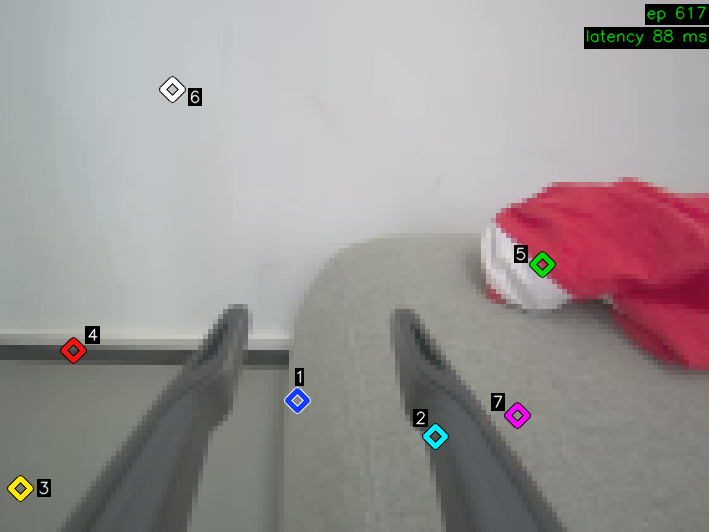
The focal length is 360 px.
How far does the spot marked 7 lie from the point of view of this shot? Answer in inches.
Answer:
Roughly 7.0 inches.
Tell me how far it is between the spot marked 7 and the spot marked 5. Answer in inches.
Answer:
Somewhere around 3.8 inches.
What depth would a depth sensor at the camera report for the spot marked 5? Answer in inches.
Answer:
The camera is 9.1 inches from the spot marked 5.
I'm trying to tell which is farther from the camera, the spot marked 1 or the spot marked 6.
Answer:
That would be the spot marked 6.
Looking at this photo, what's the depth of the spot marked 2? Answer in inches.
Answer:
About 2.9 inches.
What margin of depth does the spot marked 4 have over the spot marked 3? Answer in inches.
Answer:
Something like 6.9 inches.
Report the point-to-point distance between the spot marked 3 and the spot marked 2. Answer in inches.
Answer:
Around 23.8 inches.
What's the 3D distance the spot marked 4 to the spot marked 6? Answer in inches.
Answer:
18.7 inches or so.
